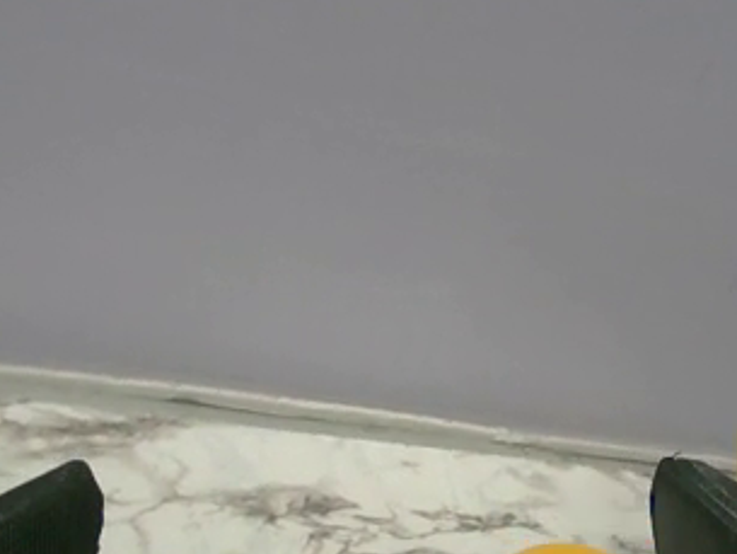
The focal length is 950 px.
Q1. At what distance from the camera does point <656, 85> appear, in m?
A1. ~0.642 metres

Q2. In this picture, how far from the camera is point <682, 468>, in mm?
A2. ~134 millimetres

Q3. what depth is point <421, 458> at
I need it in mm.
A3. ~731 millimetres

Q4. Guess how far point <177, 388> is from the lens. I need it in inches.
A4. ~28.8 inches

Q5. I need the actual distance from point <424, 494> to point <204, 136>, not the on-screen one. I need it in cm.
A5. ~30.0 centimetres

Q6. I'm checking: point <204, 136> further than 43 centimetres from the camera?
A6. yes

